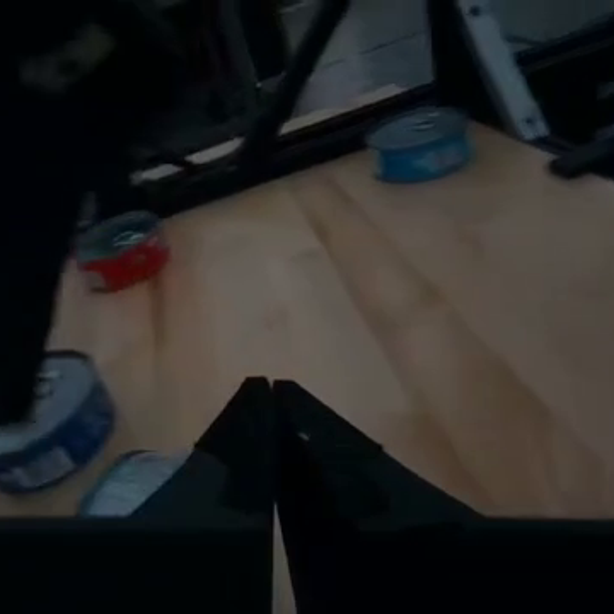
For the red can, the width is 2.8 inches.
The estimated width of the blue-labelled tin at (422, 147) is 2.8 inches.
